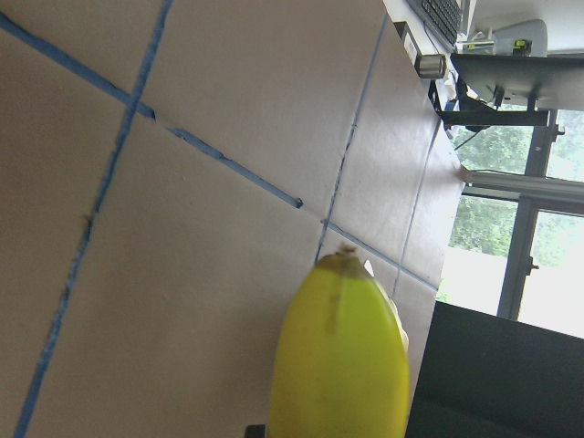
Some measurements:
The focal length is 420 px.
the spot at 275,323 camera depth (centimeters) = 63
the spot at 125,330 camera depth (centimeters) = 42
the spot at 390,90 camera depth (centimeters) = 83
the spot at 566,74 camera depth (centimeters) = 94
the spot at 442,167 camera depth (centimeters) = 120
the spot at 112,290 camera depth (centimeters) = 40
